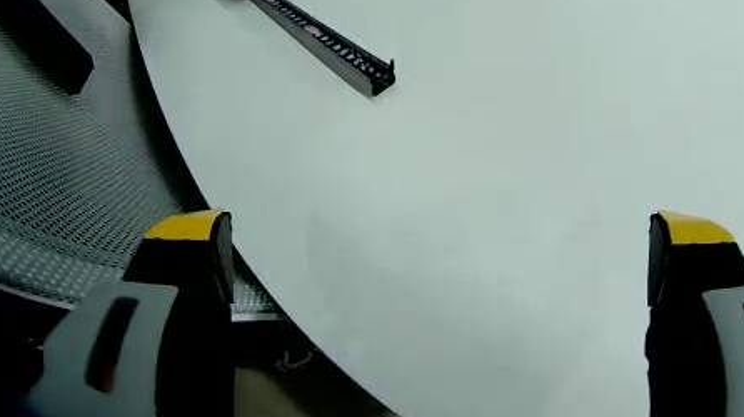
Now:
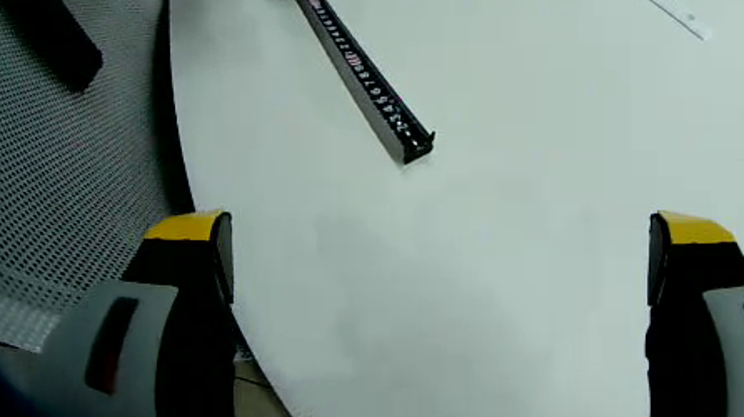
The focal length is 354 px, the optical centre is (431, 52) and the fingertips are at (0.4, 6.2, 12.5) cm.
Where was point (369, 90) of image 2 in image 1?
[332, 48]
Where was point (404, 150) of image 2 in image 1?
[371, 83]
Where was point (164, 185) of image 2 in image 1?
[163, 169]
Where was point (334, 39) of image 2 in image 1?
[292, 20]
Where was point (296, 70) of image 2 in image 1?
[264, 52]
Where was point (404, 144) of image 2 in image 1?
[370, 78]
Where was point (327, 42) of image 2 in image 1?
[287, 24]
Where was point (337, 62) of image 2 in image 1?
[299, 37]
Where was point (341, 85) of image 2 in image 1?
[306, 54]
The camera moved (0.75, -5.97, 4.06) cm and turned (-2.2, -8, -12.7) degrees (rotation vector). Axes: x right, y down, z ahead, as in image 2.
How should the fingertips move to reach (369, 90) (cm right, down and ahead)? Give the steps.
Match in image 1: (332, 48)
Lens distortion: small
Without the rotation = (332, 48) rotated by (2.2, 8, 12.7) degrees = (388, 19)
Parallax in y = 19 − 90 = -71 px
Pixels from centre = 19 − 52 = -33 px
Depth = (focal length × move down − pixels from centre × move ahead) ÷ parallax = (354 × (-5.97) − (-33) × 4.06) ÷ (-71) = (-2113.38 − (-133.98)) ÷ (-71) = -1979.4 ÷ (-71) = 27.9 cm
Right of the camera = (x − centre x) × depth ÷ focal length = (369 − 431) × 27.9 ÷ 354 = -4.9 cm
Down from the camera = (y − centre y) × depth ÷ focal length = (90 − 52) × 27.9 ÷ 354 = 3.0 cm
Offset = (right, down, depth) − fingertips = (-4.9, 3.0, 27.9) − (0.4, 6.2, 12.5) = (-5.3, -3.2, 15.4) cm
Is that point where the fingertips would close? no
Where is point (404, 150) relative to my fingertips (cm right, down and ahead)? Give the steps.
Match in image 1: (371, 83)
Lens distortion: small
Without the rotation = (371, 83) rotated by (2.2, 8, 12.7) degrees = (417, 61)
Parallax in y = 61 − 150 = -89 px
Pixels from centre = 61 − 52 = 9 px
Depth = (focal length × move down − pixels from centre × move ahead) ÷ parallax = (354 × (-5.97) − 9 × 4.06) ÷ (-89) = (-2113.38 − 36.54) ÷ (-89) = -2149.92 ÷ (-89) = 24.2 cm
Right of the camera ≈ -1.9 cm
Down from the camera ≈ 6.9 cm
Offset = (right, down, depth) − fingertips = (-1.9, 6.9, 24.2) − (0.4, 6.2, 12.5) = (-2.3, 0.7, 11.7) cm
Is that point where the fingertips would close? no
